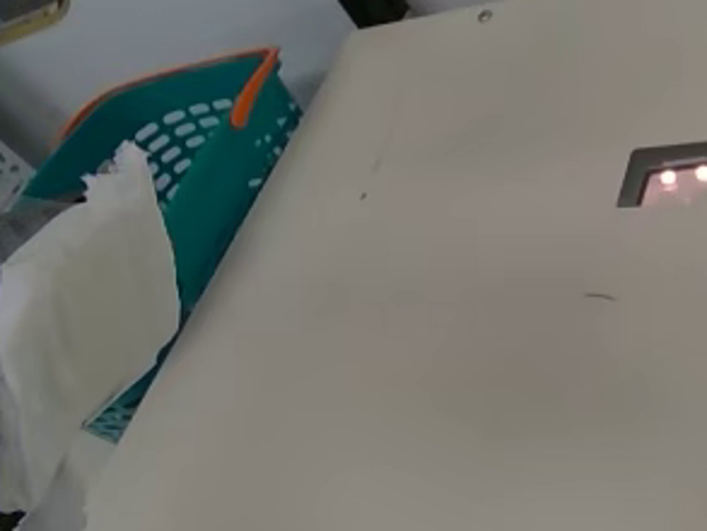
At what distance from the camera does the surface at (167, 78) appear? Round it. Reply in plain English.
Answer:
Roughly 40 inches from the viewpoint.
Range to the surface at (703, 32)? Round it. Reply in plain English.
Answer:
I'd estimate 26 inches.
Which is the more faraway one, the surface at (616, 440) or the surface at (196, 247)? Reply in plain English.
Answer:
The more distant is the surface at (196, 247).
i need the depth for the surface at (541, 483)
Round it. Reply in plain English.
Answer:
Roughly 20 inches.
